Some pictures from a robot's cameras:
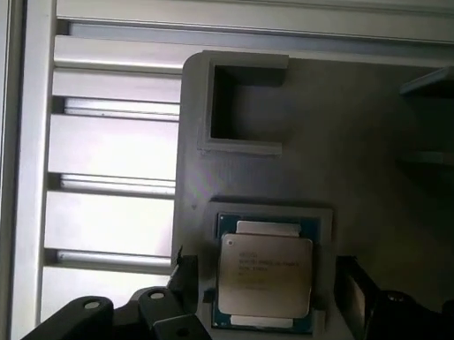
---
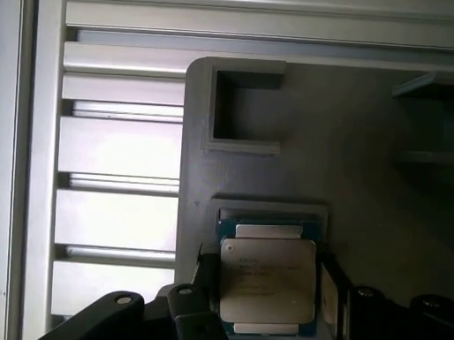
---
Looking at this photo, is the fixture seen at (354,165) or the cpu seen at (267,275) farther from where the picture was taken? The fixture lies farther out.
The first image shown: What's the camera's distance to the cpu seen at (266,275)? Its depth is about 15.9 centimeters.
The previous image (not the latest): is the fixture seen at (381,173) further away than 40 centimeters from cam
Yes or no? No.
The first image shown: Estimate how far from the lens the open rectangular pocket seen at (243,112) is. 17.0 centimeters or so.
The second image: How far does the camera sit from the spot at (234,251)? 15.5 centimeters from the camera.
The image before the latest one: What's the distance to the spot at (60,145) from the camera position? 18.2 centimeters, roughly.
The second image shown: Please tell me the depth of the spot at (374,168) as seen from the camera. About 17.8 centimeters.
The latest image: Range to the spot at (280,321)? It's 15.5 centimeters away.
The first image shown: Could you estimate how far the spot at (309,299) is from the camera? About 16.1 centimeters.
